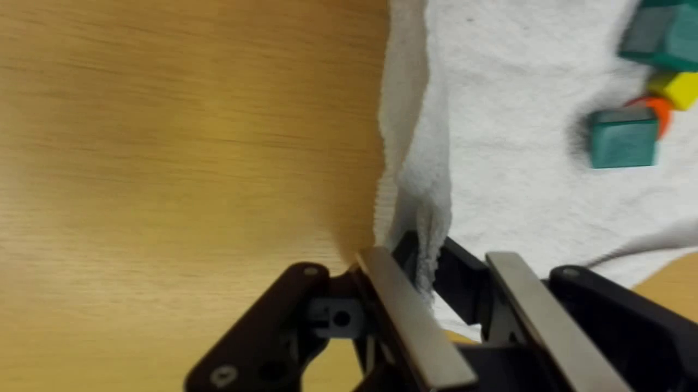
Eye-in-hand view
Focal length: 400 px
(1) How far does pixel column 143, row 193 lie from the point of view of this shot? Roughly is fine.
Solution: The z-distance from the camera to pixel column 143, row 193 is 232 mm.
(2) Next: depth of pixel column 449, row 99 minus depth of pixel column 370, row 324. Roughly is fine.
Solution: Seen from the camera, pixel column 449, row 99 lies further off than pixel column 370, row 324 by about 130 mm.
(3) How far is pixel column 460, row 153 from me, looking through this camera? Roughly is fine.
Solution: The scene depth at pixel column 460, row 153 is 259 mm.
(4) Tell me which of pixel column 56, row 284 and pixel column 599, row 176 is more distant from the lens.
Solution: For pixel column 56, row 284 versus pixel column 599, row 176, the deeper object is pixel column 599, row 176.
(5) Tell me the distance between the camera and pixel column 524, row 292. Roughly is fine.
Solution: The range from the camera to pixel column 524, row 292 is 105 mm.
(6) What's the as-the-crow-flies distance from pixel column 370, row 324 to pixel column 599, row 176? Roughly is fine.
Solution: The estimated distance from pixel column 599, row 176 to pixel column 370, row 324 is 254 mm.
